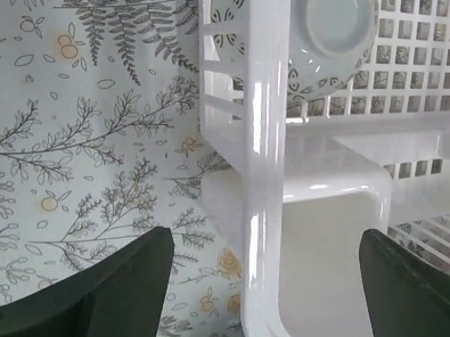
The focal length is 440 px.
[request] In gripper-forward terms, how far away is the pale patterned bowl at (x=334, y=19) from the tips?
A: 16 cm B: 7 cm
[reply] A
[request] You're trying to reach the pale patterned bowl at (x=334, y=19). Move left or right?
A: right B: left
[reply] A
